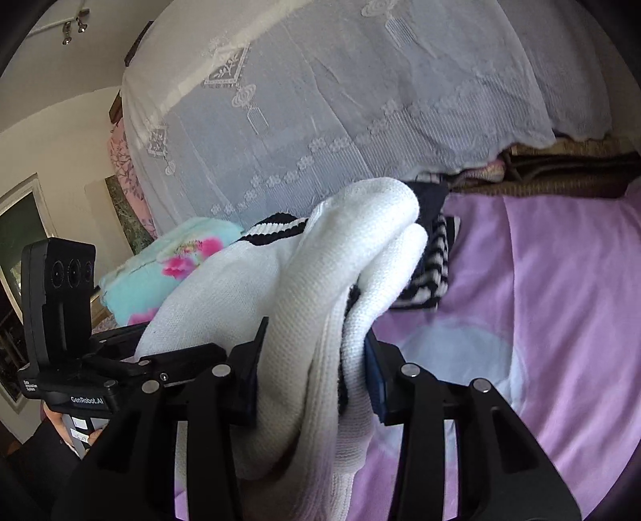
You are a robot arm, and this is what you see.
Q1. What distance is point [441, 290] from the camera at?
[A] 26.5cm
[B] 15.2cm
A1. A

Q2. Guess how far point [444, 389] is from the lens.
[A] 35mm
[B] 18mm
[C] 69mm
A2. C

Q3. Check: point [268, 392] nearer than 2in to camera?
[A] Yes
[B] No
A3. B

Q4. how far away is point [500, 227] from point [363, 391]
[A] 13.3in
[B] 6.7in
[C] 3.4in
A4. A

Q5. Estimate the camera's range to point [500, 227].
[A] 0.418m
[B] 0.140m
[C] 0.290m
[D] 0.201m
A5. C

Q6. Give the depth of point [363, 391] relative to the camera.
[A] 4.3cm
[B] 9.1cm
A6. B

